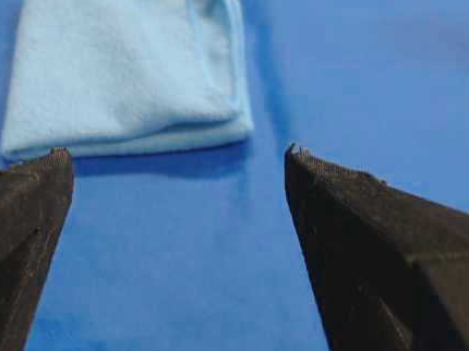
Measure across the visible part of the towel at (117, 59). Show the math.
Real size: about 15.1 cm
Edges: (12, 65), (243, 54)
Size in the image = sqrt((243 - 12)^2 + (65 - 54)^2) = 231 px
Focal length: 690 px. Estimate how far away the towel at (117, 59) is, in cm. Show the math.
Depth = focal length * real size / size in the image = 690 * 15.1 / 231 = 45.1 cm
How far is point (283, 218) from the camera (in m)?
0.381
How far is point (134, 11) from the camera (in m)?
0.477
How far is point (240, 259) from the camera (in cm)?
36.3
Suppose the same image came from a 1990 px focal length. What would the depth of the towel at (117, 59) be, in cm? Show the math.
Depth = focal length * real size / size in the image = 1990 * 15.1 / 231 = 130.1 cm
